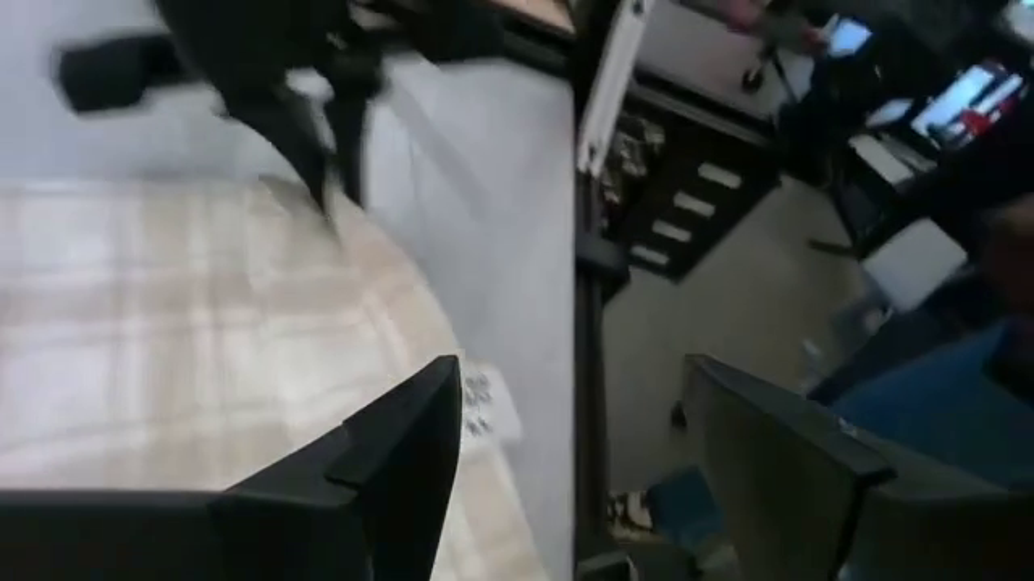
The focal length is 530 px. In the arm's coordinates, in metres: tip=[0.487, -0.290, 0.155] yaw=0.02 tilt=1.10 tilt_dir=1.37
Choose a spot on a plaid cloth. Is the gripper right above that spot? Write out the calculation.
Plaid cloth: at (217, 320)
Where the gripper would land: (405, 559)
Offset right in the picture ≈ -0.102 m
Offset up in the picture ≈ 0.092 m
Picture right, in the arm's axes = (cos(yaw), sin(yaw)) = (cos(0.02), sin(0.02)) = (1.000, 0.020)
Picture up, in the arm's axes = (-sin(yaw), cos(yaw)) = (-0.020, 1.000)
Move = offset right × picture right + offset up × picture up = -0.102 × (1.000, 0.020) + 0.092 × (-0.020, 1.000) = (-0.104, 0.090) m
New position = tip + move = (0.487, -0.290) + (-0.104, 0.090) = (0.383, -0.200) m
Length of the move = √((-0.104)² + 0.090²) = 0.138 m
Lined up (within 0.02 m)? 0.138 ≥ 0.02, so no
